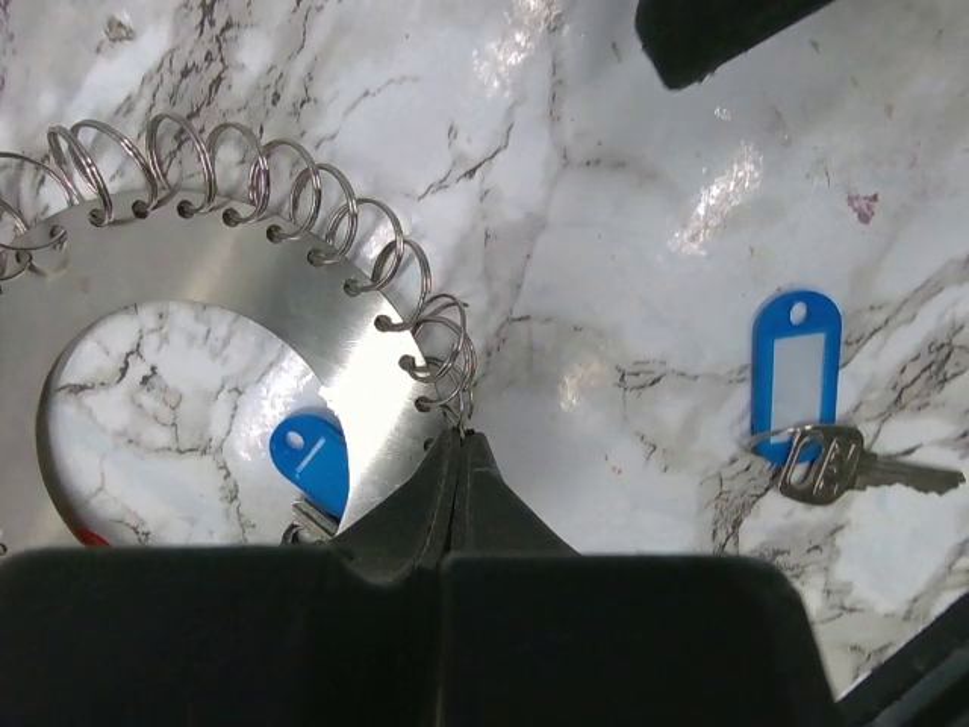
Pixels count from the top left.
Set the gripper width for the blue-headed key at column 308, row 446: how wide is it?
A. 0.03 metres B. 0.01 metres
A
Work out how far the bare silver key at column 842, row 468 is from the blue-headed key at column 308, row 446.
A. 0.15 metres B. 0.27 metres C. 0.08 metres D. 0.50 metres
A
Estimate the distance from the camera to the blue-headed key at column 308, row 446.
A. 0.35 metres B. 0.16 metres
B
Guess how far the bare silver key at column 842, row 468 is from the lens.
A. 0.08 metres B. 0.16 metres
B
